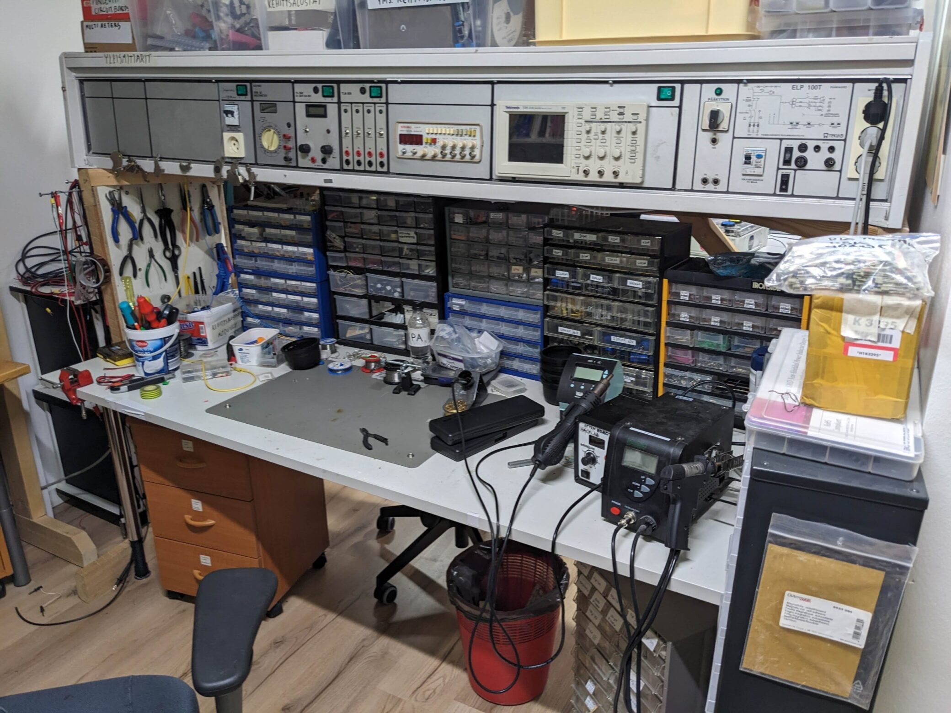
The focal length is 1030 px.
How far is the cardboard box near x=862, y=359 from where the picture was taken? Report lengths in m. approximately 1.43 metres
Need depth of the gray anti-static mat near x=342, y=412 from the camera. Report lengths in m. approximately 2.28 metres
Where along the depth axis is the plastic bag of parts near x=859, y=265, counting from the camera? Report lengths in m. approximately 1.41 metres
